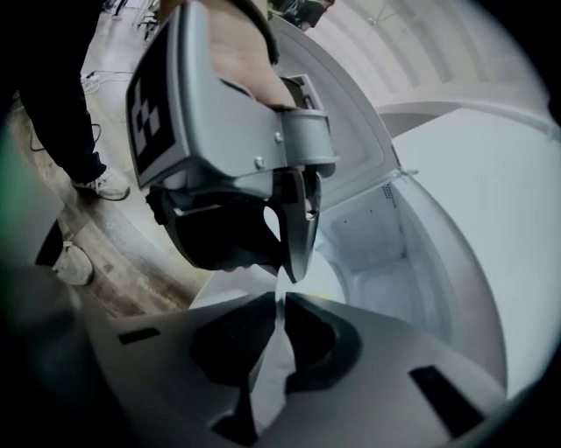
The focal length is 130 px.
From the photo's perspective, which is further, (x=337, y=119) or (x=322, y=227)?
(x=322, y=227)

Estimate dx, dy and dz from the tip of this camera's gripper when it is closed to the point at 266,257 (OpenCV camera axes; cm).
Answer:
(-0.5, -2.6, 0.1)

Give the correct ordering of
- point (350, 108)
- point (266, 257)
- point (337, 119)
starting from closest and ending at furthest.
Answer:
1. point (266, 257)
2. point (350, 108)
3. point (337, 119)

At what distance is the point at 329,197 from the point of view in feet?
0.854

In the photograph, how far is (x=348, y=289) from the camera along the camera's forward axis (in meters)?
0.321

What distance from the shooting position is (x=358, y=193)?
0.758 ft

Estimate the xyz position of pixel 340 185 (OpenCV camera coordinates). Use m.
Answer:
(0.115, -0.077, 0.239)

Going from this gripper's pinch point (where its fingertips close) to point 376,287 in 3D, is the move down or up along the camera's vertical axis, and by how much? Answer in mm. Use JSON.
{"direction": "down", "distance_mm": 125}

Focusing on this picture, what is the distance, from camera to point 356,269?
0.363 m

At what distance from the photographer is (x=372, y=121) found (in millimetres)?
149

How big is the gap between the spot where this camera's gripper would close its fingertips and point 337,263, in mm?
259

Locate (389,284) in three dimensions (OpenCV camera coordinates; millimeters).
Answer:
(303, 166, 291)

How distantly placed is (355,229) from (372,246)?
3.15 inches

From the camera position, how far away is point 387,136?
15.4cm

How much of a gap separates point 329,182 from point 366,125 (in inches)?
4.74

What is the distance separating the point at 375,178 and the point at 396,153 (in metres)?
0.058

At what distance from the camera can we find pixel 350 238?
12.21 inches

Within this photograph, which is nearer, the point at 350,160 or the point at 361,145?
the point at 361,145

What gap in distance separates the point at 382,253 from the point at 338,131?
326mm

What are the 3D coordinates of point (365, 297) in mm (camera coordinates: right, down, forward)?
(242, 209, 317)

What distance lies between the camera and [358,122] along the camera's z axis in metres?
0.161

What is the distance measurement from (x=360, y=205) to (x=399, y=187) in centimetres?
8.2

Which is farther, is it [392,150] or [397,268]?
[397,268]

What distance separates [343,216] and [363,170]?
0.108 metres

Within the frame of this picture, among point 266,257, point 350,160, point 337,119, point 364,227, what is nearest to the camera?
point 266,257

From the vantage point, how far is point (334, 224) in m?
0.296
